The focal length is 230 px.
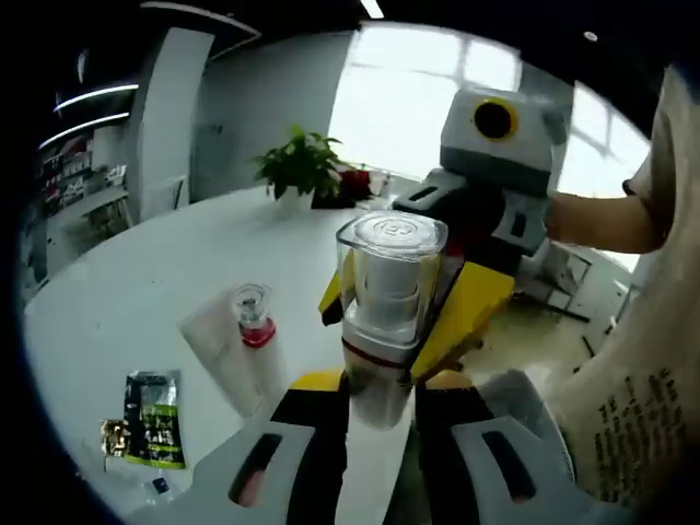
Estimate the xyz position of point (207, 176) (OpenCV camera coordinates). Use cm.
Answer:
(-216.1, -121.5, 227.3)

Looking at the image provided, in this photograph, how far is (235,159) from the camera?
85.63 inches

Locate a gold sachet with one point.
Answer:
(111, 435)

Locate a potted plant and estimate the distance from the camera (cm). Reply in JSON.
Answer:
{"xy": [300, 165], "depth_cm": 79.1}

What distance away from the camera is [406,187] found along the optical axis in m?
2.090

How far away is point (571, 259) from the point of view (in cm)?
160.3

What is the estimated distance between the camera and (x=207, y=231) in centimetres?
64.6

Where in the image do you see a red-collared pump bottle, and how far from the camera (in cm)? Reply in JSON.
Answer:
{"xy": [253, 318], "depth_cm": 19.4}

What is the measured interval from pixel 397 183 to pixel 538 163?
83.60 inches

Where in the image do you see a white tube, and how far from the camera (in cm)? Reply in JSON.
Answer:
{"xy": [223, 350], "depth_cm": 15.8}

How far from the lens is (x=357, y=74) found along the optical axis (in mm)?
1714

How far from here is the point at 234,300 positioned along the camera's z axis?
0.184 m

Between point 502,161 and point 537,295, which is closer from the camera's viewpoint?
point 502,161

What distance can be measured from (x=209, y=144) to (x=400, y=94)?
2.372 metres

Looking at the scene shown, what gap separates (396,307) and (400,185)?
2192 mm

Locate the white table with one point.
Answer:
(131, 284)

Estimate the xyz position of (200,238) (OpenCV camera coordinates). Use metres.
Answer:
(-0.555, -0.099, 0.592)

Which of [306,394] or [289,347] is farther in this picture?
[289,347]

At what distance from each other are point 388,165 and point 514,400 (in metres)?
2.229

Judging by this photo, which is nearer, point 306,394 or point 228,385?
point 306,394

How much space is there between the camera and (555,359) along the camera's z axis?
1.398 metres

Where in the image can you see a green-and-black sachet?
(153, 418)

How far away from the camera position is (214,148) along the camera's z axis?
2101 millimetres
